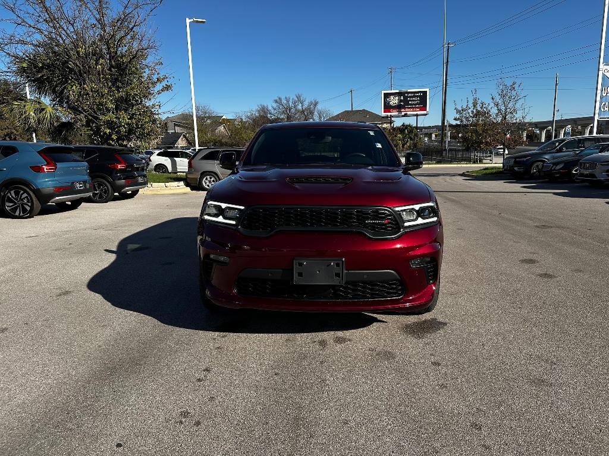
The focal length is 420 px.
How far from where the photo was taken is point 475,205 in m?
11.0

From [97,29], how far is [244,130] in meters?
39.6

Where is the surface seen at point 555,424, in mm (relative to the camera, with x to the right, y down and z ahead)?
(1302, 1022, 2178)

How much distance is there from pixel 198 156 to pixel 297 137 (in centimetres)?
1107

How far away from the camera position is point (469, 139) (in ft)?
108

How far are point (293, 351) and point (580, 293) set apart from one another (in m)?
3.00

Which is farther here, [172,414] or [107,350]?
[107,350]

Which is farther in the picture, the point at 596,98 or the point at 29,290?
the point at 596,98

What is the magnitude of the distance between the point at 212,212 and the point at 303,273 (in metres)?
0.87

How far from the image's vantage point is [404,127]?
62750 mm

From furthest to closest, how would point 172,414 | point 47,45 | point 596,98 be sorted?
1. point 596,98
2. point 47,45
3. point 172,414

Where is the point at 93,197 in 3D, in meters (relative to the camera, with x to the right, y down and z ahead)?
(-5.86, -0.85, 11.64)

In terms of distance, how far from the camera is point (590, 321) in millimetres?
3443

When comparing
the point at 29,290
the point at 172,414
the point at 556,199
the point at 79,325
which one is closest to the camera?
the point at 172,414

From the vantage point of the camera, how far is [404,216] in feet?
9.68

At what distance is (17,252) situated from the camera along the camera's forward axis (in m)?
6.11

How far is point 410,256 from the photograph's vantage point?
2879 mm

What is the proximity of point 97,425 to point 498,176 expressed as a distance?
76.0 ft

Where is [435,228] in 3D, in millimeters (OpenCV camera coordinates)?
(949, 6, 3057)

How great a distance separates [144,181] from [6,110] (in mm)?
7710

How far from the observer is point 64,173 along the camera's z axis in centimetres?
899

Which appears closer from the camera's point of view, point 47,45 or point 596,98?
point 47,45

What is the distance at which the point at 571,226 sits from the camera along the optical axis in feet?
24.7
